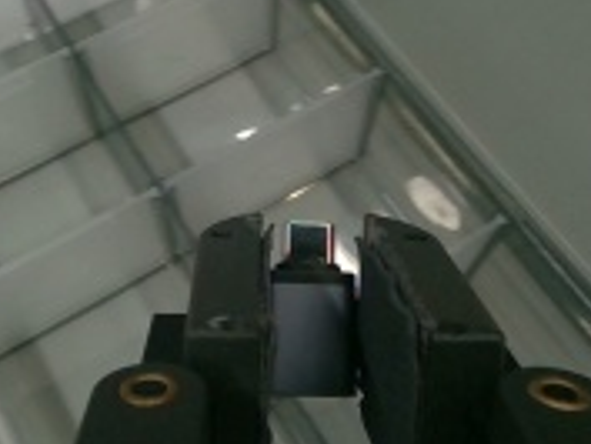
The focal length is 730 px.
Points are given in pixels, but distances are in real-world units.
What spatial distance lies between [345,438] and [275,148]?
0.248 ft

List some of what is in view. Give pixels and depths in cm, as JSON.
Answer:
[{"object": "open organiser box", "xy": [81, 135], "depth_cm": 21.3}]

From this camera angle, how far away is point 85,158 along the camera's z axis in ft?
0.707

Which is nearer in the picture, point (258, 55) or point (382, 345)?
point (382, 345)

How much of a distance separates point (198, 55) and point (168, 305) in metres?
0.076

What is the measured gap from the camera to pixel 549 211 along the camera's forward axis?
0.214 meters

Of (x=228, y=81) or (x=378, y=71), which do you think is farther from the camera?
(x=228, y=81)

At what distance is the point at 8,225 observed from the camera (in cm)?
20.5

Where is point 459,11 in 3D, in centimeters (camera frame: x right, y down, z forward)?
(5.3, -6.9, 24.4)

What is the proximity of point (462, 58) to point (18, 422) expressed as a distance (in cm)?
17.1

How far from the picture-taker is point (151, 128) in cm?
22.2

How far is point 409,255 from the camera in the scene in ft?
0.292

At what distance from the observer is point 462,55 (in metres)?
0.236

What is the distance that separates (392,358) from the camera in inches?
3.14

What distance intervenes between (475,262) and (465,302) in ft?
0.370

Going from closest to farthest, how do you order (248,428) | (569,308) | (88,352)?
(248,428) < (569,308) < (88,352)

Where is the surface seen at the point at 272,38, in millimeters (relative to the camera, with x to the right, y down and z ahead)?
(-8, -58, 230)

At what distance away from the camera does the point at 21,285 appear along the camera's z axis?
16.5 cm
